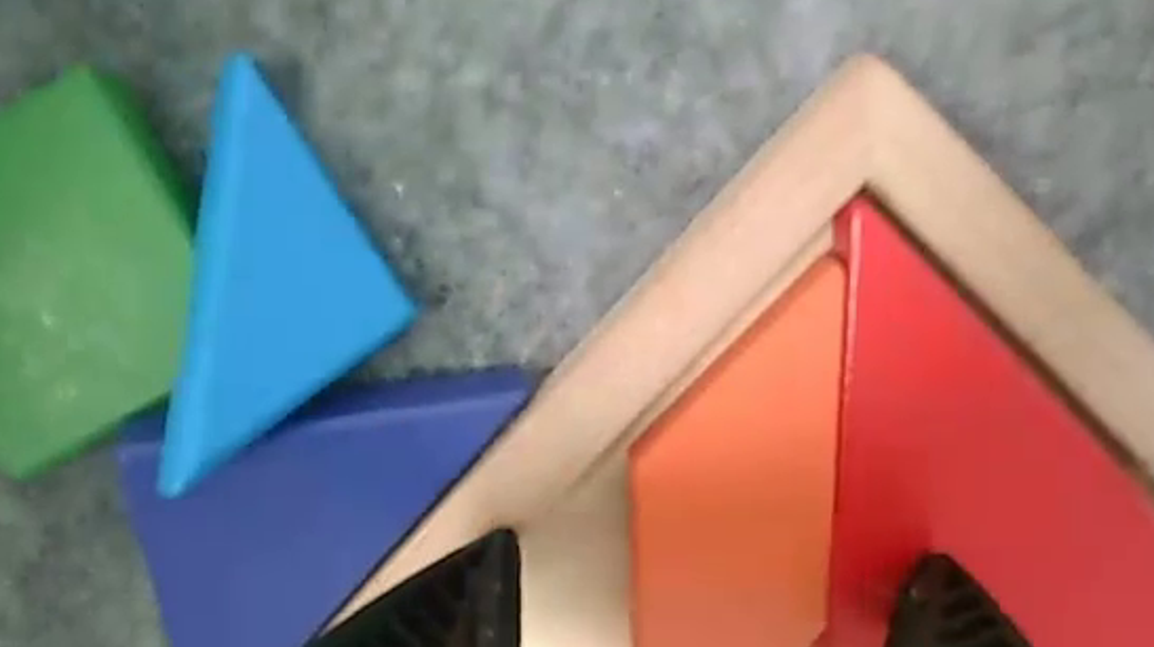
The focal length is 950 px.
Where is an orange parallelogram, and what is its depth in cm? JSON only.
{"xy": [728, 517], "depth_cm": 12.6}
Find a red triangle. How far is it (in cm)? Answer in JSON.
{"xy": [1005, 475], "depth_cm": 12.4}
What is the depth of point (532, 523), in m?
0.128
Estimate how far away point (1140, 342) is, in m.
0.120
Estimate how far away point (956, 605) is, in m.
0.111
